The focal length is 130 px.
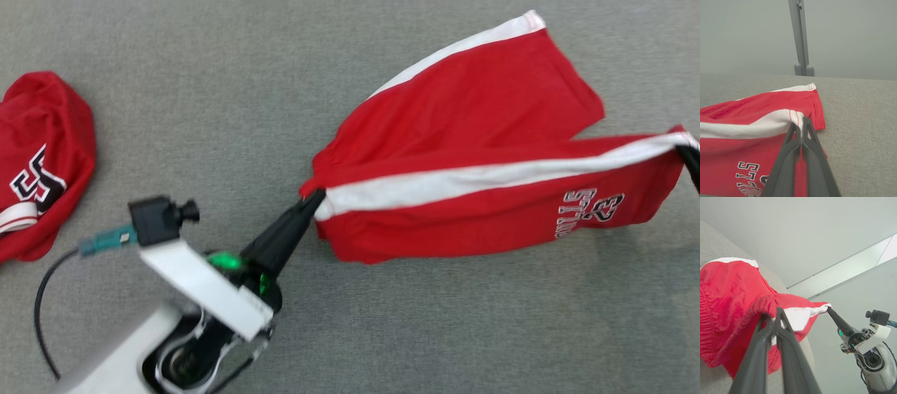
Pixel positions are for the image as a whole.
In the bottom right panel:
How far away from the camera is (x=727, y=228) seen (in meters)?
0.59

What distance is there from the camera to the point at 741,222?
594mm

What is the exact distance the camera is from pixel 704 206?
0.47m

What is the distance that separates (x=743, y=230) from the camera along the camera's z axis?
62.7 cm

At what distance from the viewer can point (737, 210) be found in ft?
1.79

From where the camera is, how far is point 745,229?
0.63 metres

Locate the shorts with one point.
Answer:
[724,301]

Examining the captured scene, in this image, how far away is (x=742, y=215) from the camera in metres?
0.57
